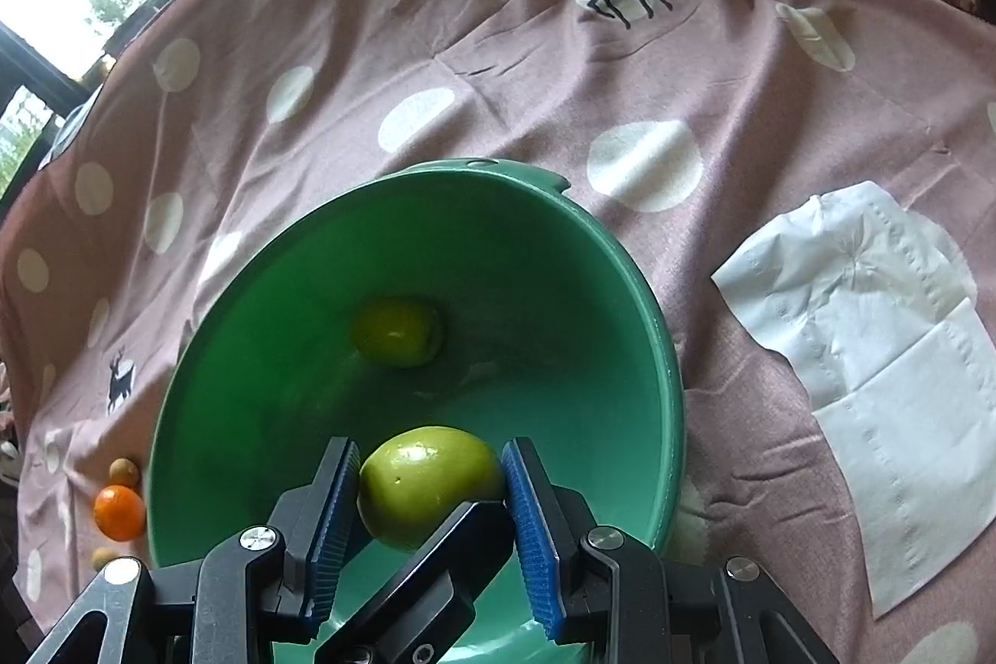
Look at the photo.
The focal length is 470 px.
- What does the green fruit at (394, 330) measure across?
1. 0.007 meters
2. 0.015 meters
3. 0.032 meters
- 3
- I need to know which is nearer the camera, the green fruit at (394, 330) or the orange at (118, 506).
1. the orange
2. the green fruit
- 2
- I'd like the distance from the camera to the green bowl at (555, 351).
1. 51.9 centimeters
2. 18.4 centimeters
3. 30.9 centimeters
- 2
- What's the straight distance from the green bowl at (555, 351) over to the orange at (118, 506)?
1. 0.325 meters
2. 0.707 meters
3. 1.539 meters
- 1
